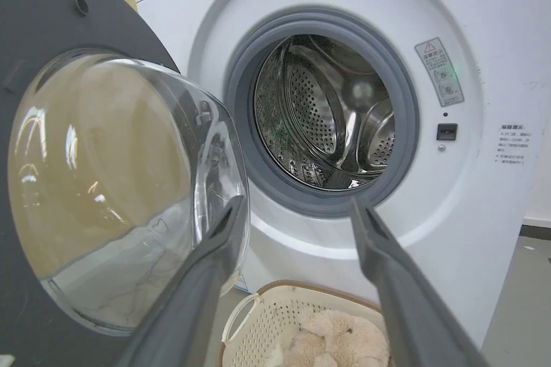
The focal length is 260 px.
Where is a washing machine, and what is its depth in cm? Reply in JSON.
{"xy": [464, 174], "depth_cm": 34.3}
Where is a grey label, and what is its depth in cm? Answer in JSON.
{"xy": [438, 72], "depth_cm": 31.1}
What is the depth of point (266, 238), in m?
0.592
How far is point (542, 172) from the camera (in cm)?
70.7
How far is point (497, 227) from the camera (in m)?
0.345
